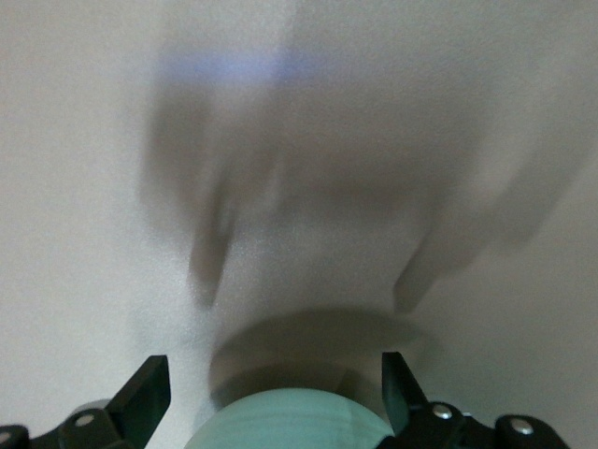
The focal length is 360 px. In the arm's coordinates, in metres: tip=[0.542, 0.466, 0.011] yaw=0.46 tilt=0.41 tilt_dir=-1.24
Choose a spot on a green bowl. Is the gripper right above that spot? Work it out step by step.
Green bowl: at (290, 421)
Where the gripper would land: (280, 335)
Error right in the image ≈ 0.007 m
Error up in the image ≈ -0.010 m
Image right, in the arm's axes = (cos(yaw), sin(yaw)) = (cos(0.46), sin(0.46)) = (0.896, 0.444)
Image up, in the arm's axes = (-sin(yaw), cos(yaw)) = (-0.444, 0.896)
Move = error right · image right + error up · image up = 0.007 · (0.896, 0.444) + (-0.010) · (-0.444, 0.896) = (0.011, -0.006) m
New position = tip + move = (0.542, 0.466) + (0.011, -0.006) = (0.553, 0.460) m
Distance to move = √(0.011² + (-0.006)²) = 0.013 m
Lined up (within 0.02 m)? 0.013 < 0.02, so yes
